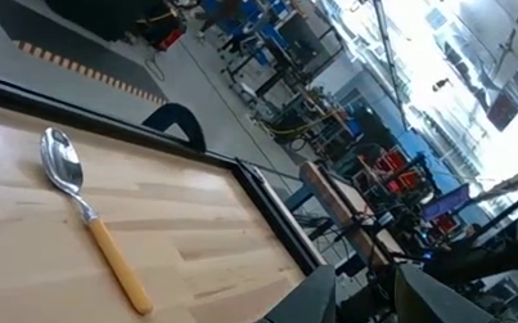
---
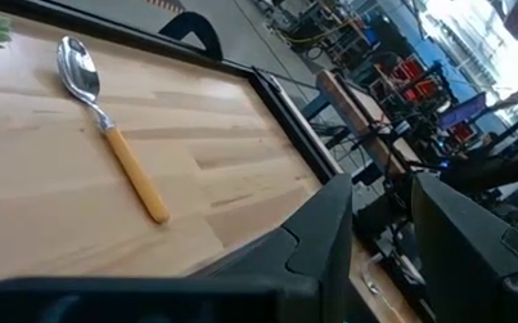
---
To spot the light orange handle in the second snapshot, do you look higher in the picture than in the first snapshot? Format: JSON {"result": "yes"}
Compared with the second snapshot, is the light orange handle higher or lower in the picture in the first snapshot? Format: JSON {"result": "lower"}
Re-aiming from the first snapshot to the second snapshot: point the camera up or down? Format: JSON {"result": "down"}
